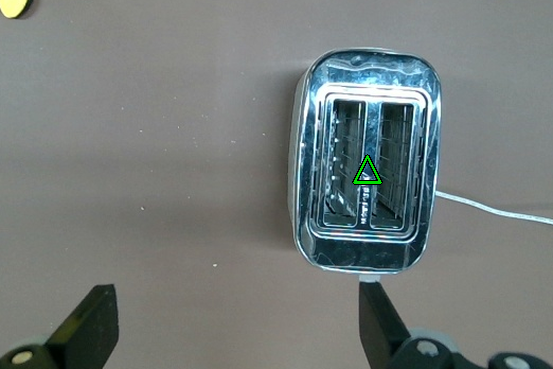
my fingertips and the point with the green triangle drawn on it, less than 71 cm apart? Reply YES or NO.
YES
